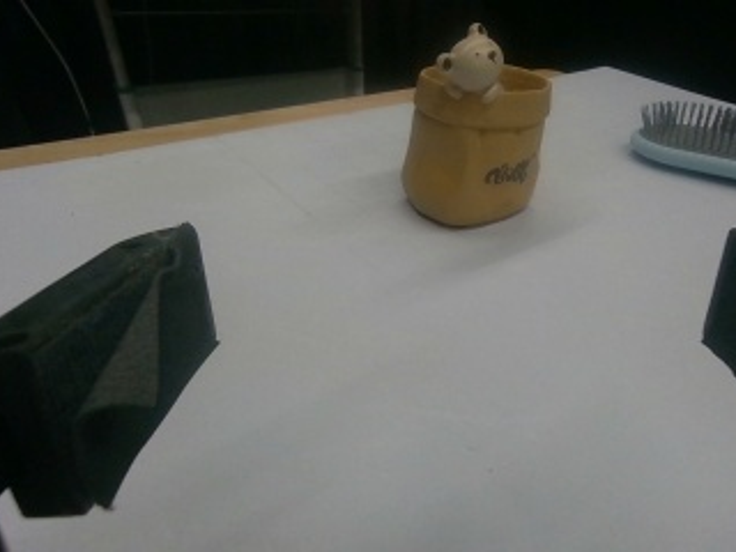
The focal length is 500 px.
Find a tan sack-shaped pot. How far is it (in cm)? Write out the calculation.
Location: (470, 171)
Edges: (413, 135), (538, 155)
Span in pixels = sqrt((538 - 413)**2 + (155 - 135)**2) = 127 px
Physical span ~ 7.4 cm
Distance = focal length * physical span / span in pixels = 500 * 7.4 / 127 = 29.1 cm
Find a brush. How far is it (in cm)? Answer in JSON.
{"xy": [727, 143], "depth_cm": 38.8}
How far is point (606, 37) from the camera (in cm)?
119.5
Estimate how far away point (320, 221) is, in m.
0.293
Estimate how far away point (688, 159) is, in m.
0.383
